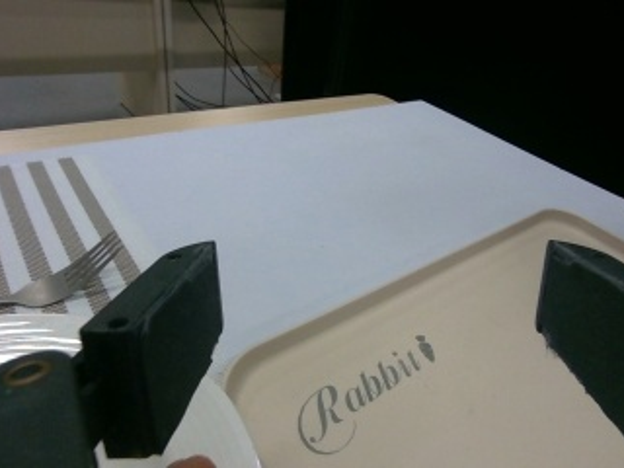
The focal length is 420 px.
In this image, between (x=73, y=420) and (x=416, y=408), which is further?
(x=416, y=408)

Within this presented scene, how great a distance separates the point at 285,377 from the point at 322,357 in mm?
25

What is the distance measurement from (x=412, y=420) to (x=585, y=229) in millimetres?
291

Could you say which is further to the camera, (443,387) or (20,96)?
(20,96)

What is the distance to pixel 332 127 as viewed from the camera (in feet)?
1.75

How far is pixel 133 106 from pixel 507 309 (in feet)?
6.81

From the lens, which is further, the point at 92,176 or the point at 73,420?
the point at 92,176

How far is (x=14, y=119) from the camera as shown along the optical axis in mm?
1859

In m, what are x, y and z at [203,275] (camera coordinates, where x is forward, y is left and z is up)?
(0.086, 0.021, -0.008)

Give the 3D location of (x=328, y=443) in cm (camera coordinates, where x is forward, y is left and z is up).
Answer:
(20.3, -0.8, -10.1)

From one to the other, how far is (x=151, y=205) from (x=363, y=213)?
17.8cm

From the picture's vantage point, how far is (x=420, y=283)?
303 millimetres

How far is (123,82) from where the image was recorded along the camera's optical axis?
6.704 ft

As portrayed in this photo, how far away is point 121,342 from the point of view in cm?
6.4

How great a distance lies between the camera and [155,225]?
1.082 feet

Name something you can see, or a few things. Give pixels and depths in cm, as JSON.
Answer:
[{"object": "fork", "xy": [59, 283], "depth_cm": 27.1}, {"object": "tray", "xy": [507, 268], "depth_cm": 33.3}]

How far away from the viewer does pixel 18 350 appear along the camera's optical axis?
0.20 meters

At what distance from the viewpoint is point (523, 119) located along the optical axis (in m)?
0.94
